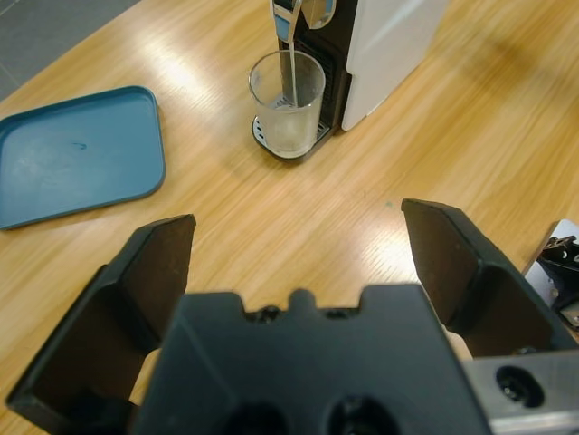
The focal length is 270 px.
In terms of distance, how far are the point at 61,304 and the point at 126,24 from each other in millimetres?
433

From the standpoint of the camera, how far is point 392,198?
0.34 meters

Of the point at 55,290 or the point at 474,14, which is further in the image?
the point at 474,14

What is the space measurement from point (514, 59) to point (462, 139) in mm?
180

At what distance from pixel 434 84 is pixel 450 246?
15.78 inches

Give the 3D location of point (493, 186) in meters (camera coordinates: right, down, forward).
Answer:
(0.253, -0.062, 0.342)

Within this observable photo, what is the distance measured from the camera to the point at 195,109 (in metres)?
0.38

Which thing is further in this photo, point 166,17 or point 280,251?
point 166,17

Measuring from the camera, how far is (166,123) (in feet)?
1.22

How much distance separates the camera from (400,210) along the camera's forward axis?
0.34 meters

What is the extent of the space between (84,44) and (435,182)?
0.56 meters

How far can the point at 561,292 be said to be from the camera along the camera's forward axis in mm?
293

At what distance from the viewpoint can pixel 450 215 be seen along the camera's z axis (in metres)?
0.09

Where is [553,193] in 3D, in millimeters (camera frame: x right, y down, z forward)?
(331, -53, 339)

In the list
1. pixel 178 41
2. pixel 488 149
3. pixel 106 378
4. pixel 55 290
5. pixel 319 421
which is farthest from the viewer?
pixel 178 41

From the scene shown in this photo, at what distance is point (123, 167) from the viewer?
1.149 ft

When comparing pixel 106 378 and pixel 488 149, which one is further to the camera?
pixel 488 149

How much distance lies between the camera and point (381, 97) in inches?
14.28

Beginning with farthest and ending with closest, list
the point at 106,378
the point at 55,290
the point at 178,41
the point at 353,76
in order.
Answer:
the point at 178,41 > the point at 55,290 > the point at 353,76 > the point at 106,378

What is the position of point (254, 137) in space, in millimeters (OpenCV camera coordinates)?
(-52, -123, 339)

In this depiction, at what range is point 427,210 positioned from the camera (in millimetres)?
102

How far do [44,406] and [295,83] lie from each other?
0.32 m

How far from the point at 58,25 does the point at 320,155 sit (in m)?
2.02
